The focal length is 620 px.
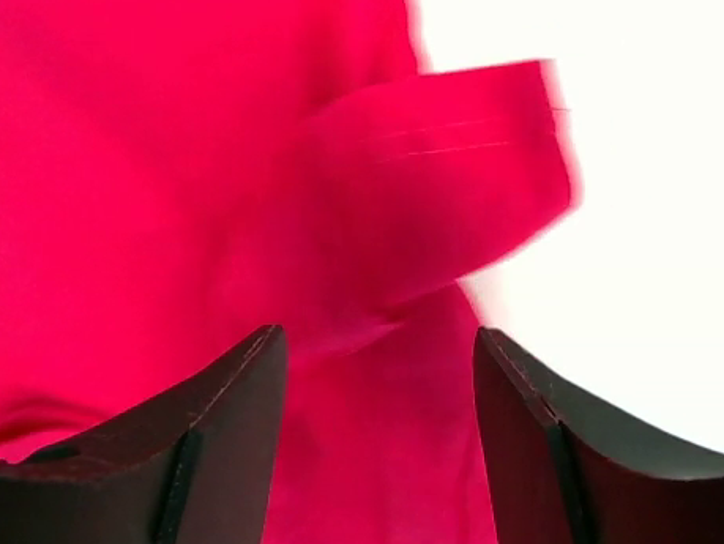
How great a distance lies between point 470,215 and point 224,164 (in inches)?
3.10

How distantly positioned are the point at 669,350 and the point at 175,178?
0.690ft

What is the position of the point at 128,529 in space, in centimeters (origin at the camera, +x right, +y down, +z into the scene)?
(-2.3, 2.5, 6.2)

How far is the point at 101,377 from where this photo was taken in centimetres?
20.8

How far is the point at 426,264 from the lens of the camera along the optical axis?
19.8 cm

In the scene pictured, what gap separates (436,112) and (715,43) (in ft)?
0.392

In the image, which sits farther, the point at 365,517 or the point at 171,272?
the point at 365,517

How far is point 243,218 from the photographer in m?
0.201

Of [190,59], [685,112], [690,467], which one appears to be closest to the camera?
[690,467]

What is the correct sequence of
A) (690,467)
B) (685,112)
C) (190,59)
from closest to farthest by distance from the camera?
(690,467) → (190,59) → (685,112)

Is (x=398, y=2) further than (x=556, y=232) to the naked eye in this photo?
No

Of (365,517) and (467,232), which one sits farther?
(365,517)

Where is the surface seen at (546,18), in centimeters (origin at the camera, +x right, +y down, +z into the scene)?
(6.3, -8.7, 20.7)

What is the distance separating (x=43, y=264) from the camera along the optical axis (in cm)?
19.2

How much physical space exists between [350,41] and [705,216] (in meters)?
0.160

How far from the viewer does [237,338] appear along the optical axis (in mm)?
210

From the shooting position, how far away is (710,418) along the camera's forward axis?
0.911ft

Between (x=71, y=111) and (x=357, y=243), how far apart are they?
0.092m

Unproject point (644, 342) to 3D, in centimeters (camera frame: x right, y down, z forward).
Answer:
(11.8, 3.0, 25.7)

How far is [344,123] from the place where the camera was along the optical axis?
0.621ft

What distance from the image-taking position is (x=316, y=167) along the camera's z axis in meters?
0.193

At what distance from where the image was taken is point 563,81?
0.216 meters

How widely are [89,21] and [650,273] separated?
219 mm
